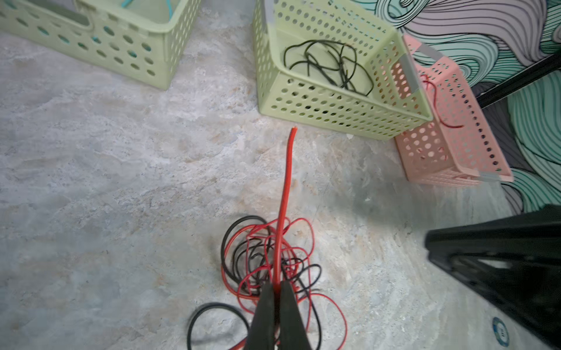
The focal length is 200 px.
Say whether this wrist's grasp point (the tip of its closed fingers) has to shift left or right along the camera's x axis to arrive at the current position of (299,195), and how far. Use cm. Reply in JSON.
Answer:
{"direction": "right", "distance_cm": 3.1}

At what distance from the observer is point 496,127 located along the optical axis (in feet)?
2.095

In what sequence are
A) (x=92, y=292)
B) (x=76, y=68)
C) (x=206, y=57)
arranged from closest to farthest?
(x=92, y=292), (x=76, y=68), (x=206, y=57)

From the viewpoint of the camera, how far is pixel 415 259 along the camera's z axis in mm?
313

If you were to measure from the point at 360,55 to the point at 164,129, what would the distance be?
1.394ft

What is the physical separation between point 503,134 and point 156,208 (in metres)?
0.954

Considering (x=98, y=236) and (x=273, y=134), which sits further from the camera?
(x=273, y=134)

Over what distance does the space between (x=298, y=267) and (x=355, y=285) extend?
0.090 metres

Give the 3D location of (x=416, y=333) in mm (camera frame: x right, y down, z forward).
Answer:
(192, 198, 267)

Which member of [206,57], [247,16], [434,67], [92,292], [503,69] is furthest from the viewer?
[503,69]

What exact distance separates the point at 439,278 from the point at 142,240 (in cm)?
42.7

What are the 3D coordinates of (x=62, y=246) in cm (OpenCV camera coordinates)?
(-17.2, 5.1, 15.8)

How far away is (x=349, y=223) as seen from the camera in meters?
0.283

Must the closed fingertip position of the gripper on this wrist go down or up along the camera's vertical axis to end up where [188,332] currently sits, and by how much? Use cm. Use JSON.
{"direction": "down", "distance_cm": 7.4}

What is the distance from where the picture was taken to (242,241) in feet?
0.705

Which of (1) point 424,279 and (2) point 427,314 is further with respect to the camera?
(1) point 424,279

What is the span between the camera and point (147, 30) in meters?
0.160

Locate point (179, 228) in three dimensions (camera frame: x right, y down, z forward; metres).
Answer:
(-0.096, 0.046, 0.195)

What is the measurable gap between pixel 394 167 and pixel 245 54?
1.068 ft

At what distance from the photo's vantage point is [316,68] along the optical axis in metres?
0.371

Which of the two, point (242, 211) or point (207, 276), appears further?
point (242, 211)

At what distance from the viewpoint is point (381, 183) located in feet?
1.121

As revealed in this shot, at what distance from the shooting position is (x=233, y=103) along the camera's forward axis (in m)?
0.271

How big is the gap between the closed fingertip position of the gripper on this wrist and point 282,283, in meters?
0.007

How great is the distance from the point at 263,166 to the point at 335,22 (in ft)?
1.019

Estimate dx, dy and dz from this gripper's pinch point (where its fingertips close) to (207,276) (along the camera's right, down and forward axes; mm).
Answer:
(-67, 38, 96)

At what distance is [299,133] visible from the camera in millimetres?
302
